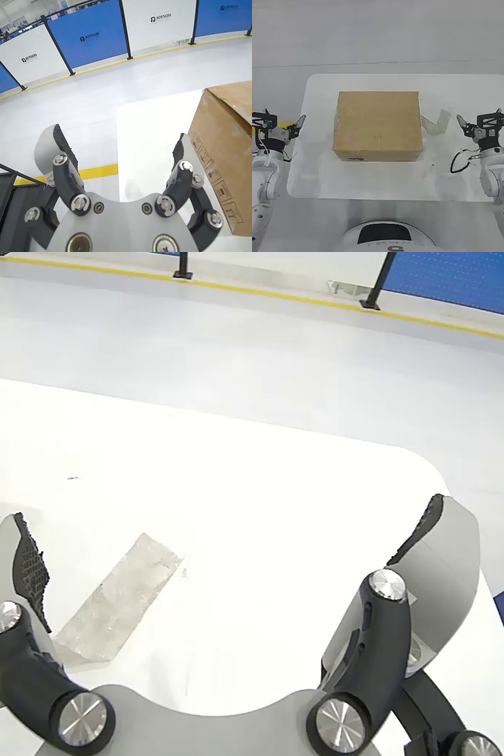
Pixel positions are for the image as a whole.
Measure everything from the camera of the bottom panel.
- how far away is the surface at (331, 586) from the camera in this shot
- 33 cm, roughly.
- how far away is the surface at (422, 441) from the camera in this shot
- 166 cm, roughly.
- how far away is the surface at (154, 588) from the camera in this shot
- 30 cm, roughly.
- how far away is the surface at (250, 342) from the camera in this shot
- 200 cm, roughly.
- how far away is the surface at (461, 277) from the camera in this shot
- 242 cm, roughly.
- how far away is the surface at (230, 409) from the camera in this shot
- 159 cm, roughly.
